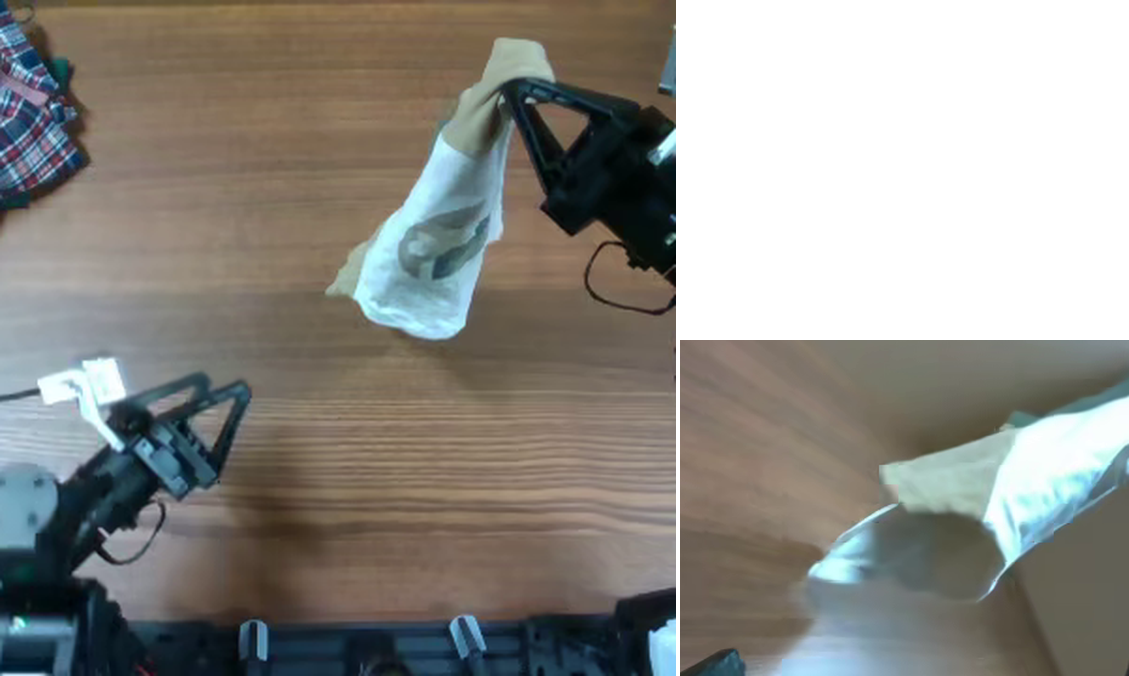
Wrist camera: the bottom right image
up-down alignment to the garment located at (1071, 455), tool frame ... 1.2 cm up
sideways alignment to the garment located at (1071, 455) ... 7.4 cm right
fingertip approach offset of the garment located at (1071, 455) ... 14.6 cm
